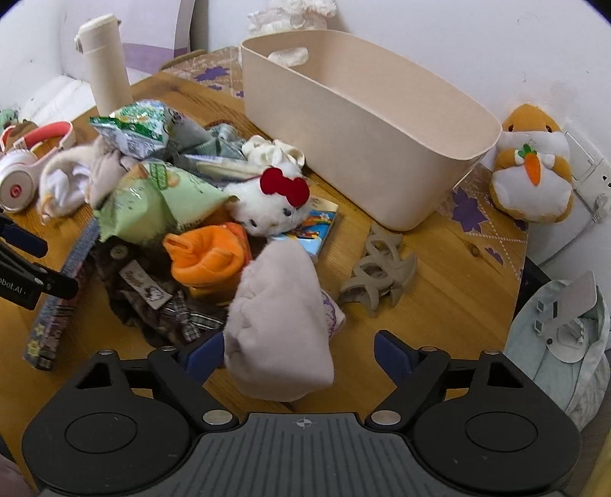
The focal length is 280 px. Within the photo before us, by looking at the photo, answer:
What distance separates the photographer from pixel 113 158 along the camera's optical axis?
8.45 inches

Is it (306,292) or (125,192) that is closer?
(306,292)

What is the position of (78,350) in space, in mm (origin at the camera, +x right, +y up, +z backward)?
(-195, -71, -187)

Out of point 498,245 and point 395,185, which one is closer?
point 395,185

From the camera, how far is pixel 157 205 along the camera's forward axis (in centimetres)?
17.4

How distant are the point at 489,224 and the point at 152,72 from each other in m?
0.857

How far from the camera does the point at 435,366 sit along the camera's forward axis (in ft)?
0.258

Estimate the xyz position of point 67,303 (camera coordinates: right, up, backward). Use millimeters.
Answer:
(-206, -31, -188)

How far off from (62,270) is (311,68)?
41.6 cm

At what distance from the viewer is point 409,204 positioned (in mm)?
233

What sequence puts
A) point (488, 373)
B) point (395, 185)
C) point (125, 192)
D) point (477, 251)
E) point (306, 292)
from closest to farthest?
1. point (488, 373)
2. point (306, 292)
3. point (125, 192)
4. point (395, 185)
5. point (477, 251)

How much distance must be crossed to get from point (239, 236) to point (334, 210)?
0.314 feet

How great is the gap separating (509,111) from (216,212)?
0.429 meters

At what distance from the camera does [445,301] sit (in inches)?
9.89

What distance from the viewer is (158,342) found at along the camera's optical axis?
178 millimetres

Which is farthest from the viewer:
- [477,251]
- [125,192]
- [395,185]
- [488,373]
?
[477,251]

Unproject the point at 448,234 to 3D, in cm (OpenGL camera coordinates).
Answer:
(16.7, 3.8, -29.3)

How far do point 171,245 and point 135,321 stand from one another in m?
0.062

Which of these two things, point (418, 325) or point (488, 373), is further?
point (418, 325)

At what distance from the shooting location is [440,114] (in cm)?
30.5

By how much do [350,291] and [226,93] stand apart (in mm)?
373

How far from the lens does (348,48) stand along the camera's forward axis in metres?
0.328

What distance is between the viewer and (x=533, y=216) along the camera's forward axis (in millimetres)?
286
